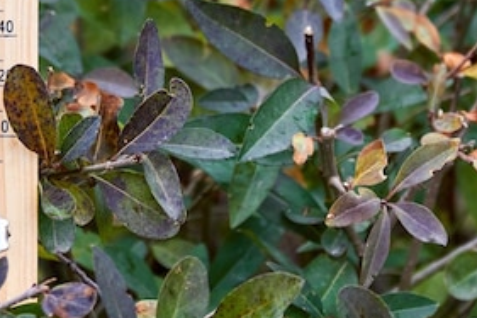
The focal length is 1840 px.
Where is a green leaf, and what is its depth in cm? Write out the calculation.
Pixel: (245, 38)
Edges: (185, 0), (299, 72)
Size in the image = √((299 - 185)² + (72 - 0)²) = 135 px
Real size ≈ 4.9 cm
Distance from the camera = focal length · real size / size in the image = 1840 · 4.9 / 135 = 66.8 cm
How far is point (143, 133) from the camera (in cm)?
60.5
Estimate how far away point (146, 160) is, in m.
0.607
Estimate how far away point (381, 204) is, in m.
0.615
